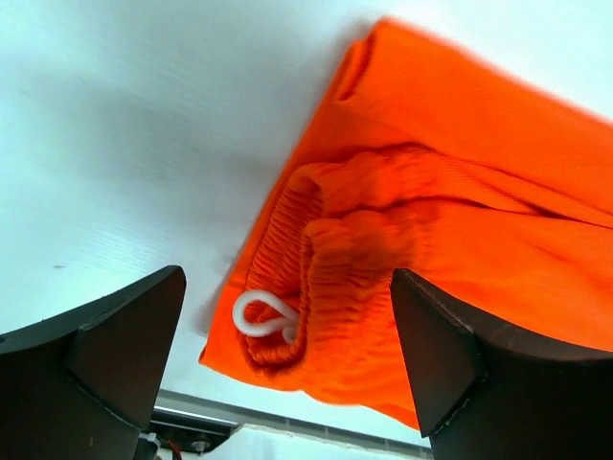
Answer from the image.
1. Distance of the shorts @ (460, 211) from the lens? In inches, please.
7.0
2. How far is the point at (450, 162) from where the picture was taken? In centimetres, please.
17.4
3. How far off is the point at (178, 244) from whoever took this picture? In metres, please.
0.221
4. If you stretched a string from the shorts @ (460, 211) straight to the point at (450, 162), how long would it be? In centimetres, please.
2.4
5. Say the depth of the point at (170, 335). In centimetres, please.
13.7
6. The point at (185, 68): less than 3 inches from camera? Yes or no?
No
